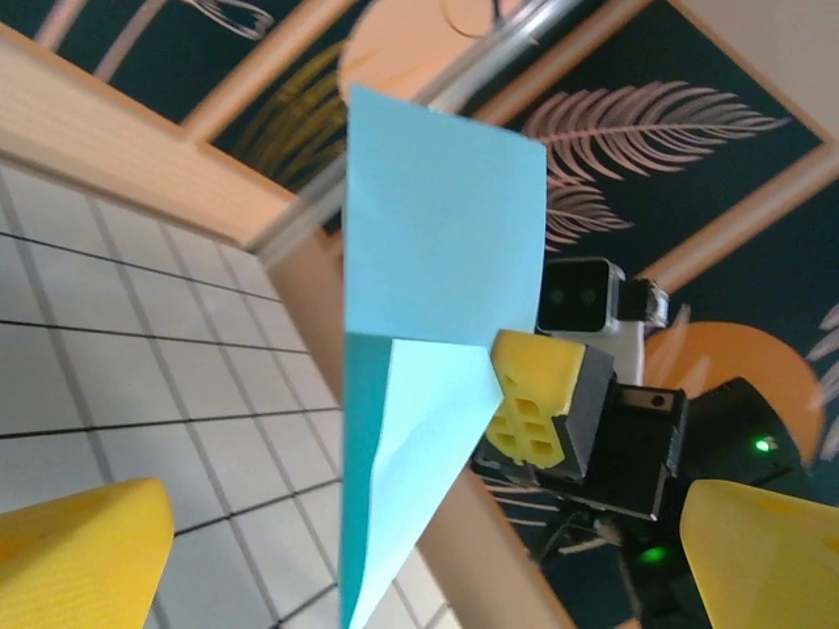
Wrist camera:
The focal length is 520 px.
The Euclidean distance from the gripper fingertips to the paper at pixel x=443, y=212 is 137 millimetres.
